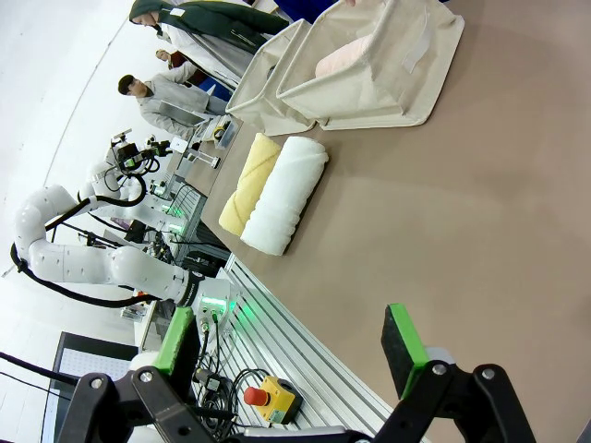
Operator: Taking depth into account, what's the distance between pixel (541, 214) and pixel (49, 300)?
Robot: I'd say 509.7 centimetres.
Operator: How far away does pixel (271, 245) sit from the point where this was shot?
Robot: It's roughly 55.7 centimetres from the lens.
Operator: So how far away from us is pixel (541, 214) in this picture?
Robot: The camera is 24.6 centimetres from pixel (541, 214).
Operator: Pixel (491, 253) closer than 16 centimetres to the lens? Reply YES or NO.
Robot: NO
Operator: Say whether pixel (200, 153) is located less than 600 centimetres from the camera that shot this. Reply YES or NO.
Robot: YES
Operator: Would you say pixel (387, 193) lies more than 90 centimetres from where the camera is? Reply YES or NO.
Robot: NO
